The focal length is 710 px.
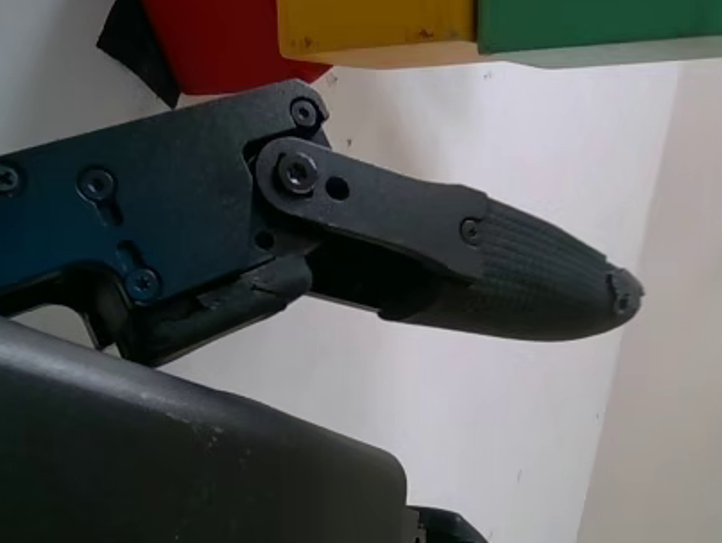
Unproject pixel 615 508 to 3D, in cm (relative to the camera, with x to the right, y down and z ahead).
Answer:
(23.1, 21.5, 63.8)

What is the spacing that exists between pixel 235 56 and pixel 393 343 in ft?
0.628

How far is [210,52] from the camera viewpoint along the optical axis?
0.605 feet

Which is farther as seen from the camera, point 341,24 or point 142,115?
point 142,115

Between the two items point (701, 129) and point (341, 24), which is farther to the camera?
point (701, 129)

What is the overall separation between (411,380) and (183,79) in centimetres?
21.1

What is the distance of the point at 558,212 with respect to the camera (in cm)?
50.5

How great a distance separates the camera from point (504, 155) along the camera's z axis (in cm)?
41.5

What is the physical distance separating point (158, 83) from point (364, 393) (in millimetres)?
177

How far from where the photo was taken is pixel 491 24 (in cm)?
14.1

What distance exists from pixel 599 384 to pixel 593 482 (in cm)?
9.4

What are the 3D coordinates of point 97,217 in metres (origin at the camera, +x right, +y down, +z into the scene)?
(-0.030, -0.006, 0.079)

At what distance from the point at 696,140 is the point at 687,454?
1.051ft

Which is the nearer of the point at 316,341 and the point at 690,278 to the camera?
the point at 316,341

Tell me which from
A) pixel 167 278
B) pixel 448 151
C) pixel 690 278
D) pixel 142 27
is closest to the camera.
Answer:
pixel 167 278

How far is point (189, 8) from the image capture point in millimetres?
177

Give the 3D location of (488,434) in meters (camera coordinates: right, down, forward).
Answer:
(0.082, 0.105, 0.452)

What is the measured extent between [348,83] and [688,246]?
535 mm

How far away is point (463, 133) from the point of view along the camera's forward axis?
1.213 feet

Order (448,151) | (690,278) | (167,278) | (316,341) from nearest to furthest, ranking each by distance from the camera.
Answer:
(167,278), (316,341), (448,151), (690,278)

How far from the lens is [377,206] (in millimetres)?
95

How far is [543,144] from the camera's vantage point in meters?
0.466

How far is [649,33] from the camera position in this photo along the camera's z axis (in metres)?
0.129
